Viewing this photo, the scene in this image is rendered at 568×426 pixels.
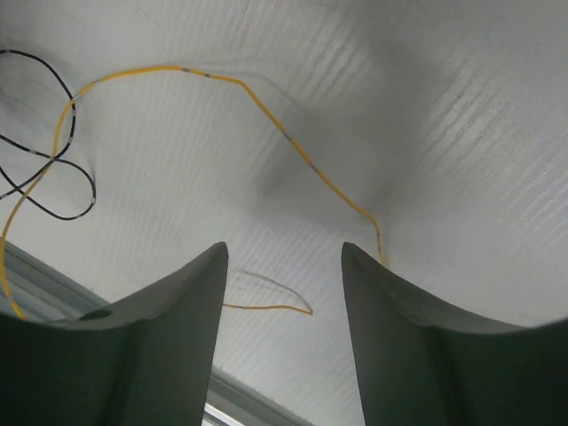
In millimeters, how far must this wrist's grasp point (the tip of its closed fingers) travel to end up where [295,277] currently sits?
52

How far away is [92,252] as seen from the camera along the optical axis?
221 millimetres

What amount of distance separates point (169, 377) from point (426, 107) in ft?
0.451

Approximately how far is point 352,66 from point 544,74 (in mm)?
72

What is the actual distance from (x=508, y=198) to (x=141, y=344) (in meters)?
0.157

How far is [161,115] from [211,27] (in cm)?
4.9

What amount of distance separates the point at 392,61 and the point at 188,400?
0.470 ft

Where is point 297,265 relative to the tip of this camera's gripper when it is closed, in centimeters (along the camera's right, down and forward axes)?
(0.7, 1.1, 4.5)

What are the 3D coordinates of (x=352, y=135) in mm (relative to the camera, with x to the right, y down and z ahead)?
(30, -37, 158)

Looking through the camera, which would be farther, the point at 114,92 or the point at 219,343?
the point at 219,343

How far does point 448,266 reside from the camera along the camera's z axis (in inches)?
6.89

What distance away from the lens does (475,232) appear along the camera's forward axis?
16.4 cm

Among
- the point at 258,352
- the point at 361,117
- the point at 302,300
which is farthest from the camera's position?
the point at 258,352

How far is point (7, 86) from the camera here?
7.20 inches

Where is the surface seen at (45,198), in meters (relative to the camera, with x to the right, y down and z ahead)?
(-0.149, -0.011, 0.210)

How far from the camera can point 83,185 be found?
0.656 ft

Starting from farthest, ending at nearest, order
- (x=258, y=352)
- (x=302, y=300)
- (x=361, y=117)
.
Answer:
(x=258, y=352) > (x=302, y=300) > (x=361, y=117)

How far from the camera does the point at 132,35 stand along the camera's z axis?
0.159 m

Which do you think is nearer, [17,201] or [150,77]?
[150,77]

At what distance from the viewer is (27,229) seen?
0.733 feet

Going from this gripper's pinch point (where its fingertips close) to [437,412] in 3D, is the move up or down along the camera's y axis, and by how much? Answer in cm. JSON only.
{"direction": "down", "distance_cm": 1.9}

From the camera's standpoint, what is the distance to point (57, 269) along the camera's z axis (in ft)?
0.767

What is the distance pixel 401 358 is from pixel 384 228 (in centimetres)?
10.4

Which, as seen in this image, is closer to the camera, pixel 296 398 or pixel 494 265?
pixel 494 265

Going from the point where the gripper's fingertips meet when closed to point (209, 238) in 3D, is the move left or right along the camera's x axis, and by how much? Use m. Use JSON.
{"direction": "left", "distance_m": 0.044}

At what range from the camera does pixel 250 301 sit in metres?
0.212

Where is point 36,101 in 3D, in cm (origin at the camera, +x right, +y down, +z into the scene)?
(-13.5, -6.1, 18.3)
